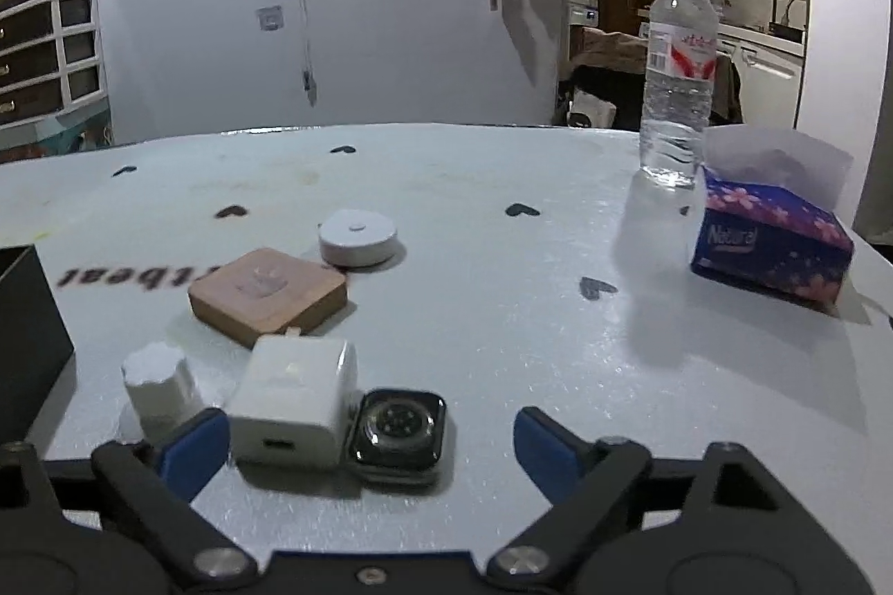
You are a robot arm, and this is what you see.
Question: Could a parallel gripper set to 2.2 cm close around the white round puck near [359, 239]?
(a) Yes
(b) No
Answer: b

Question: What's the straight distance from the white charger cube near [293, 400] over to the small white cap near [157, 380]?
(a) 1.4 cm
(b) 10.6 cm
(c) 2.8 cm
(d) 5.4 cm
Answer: d

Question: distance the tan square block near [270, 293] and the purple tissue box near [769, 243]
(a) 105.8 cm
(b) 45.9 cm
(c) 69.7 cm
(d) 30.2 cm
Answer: d

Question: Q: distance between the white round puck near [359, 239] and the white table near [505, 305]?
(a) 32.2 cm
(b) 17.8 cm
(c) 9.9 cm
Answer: c

